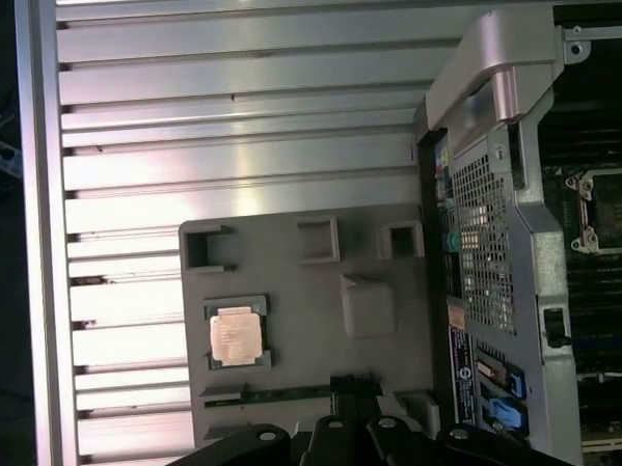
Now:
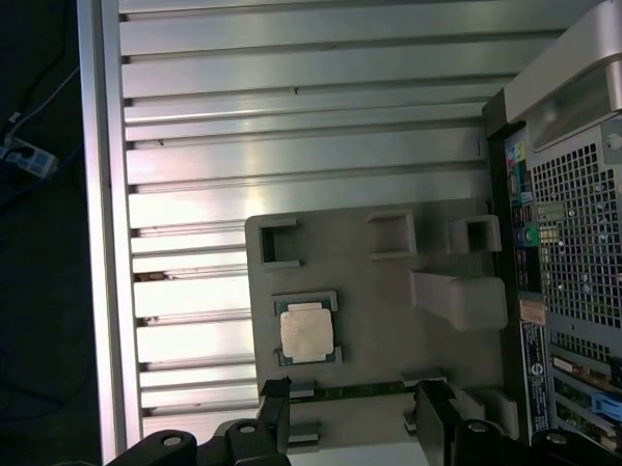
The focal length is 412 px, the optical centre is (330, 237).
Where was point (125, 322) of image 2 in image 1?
[61, 325]
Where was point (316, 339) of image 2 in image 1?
[245, 343]
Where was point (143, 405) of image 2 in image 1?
[79, 407]
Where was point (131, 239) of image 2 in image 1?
[68, 243]
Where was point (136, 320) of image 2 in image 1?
[72, 323]
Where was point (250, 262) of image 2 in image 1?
[182, 266]
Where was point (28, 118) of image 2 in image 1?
[8, 121]
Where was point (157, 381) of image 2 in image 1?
[93, 384]
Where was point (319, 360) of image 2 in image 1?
[248, 364]
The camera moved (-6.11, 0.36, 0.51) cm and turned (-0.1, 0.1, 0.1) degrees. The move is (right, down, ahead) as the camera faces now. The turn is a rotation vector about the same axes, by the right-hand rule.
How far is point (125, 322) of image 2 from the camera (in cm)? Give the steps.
In image 1: (61, 325)
Lens distortion: small
Corrected for the turn = (61, 325) rotated by (0.1, -0.1, -0.1) degrees = (60, 325)
Parallax in x = 60 - 125 = -65 px
Pixels from centre = 60 - 330 = -270 px
Depth = (focal length · move right - pixels from centre · move ahead) / parallax = (412 · (-6.11) - (-270) · 0.51) / (-65) = (-2517.32 - (-137.7)) / (-65) = -2379.62 / (-65) = 36.6 cm
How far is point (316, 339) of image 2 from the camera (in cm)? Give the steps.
In image 1: (245, 343)
Lens distortion: small
Corrected for the turn = (245, 343) rotated by (0.1, -0.1, -0.1) degrees = (244, 342)
Parallax in x = 244 - 316 = -72 px
Pixels from centre = 244 - 330 = -86 px
Depth = (focal length · move right - pixels from centre · move ahead) / parallax = (412 · (-6.11) - (-86) · 0.51) / (-72) = (-2517.32 - (-43.86)) / (-72) = -2473.46 / (-72) = 34.4 cm
